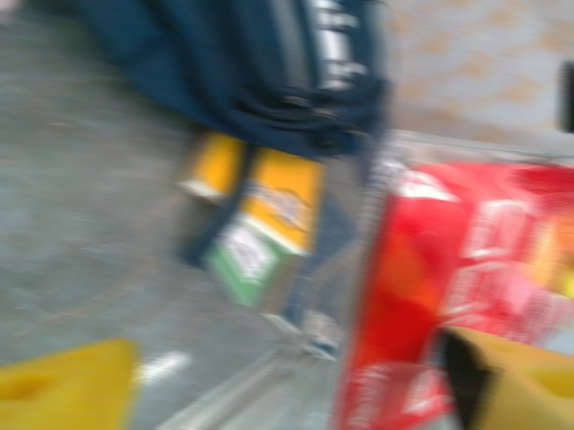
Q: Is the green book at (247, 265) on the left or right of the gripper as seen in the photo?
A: left
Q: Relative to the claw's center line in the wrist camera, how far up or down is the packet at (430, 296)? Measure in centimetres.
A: 1.7cm up
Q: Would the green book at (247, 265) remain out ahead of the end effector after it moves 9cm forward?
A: yes
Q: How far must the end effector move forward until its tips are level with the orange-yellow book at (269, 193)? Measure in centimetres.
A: 25.7cm
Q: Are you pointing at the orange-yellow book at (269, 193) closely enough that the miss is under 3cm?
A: no
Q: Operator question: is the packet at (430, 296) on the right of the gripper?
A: yes
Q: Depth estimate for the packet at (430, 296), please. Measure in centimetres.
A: 8.6cm
